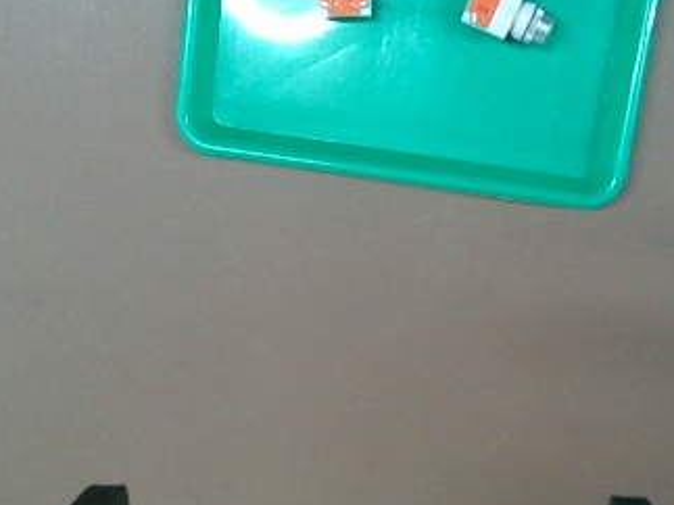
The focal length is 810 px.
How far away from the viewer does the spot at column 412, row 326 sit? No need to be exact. 25 inches
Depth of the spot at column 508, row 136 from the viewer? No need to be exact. 24 inches
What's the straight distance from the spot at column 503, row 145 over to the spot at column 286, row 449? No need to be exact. 12 inches
